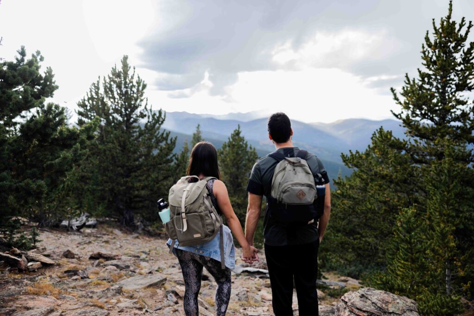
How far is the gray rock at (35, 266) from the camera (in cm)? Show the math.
Edge pixels: (25, 268), (42, 264)
True size ≈ 38.7 cm
Apparent size = √((42 - 25)² + (268 - 264)²) = 17 px
Focal length ≈ 290 px
Distance = focal length × true size / apparent size = 290 × 38.7 / 17 = 660.2 cm
